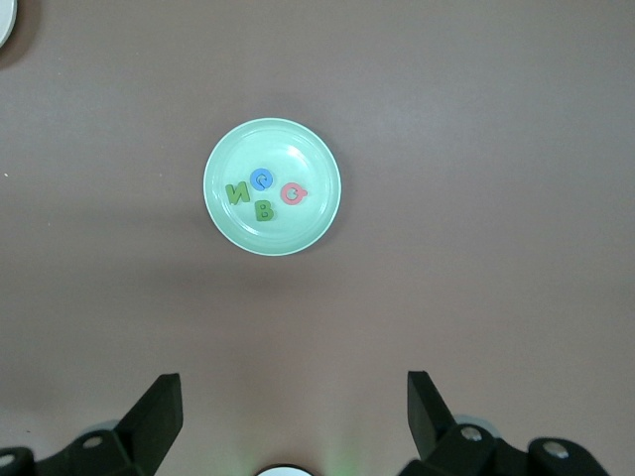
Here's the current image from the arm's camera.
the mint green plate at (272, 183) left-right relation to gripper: left
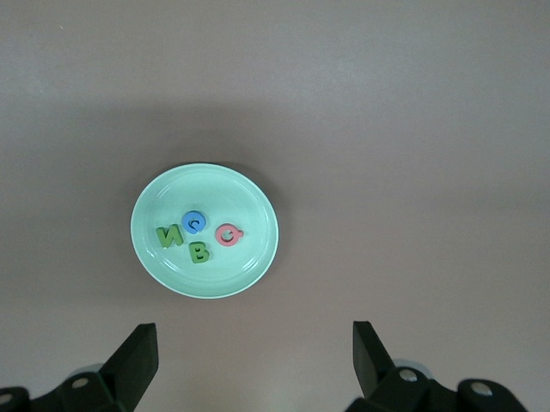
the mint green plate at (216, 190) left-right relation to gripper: left
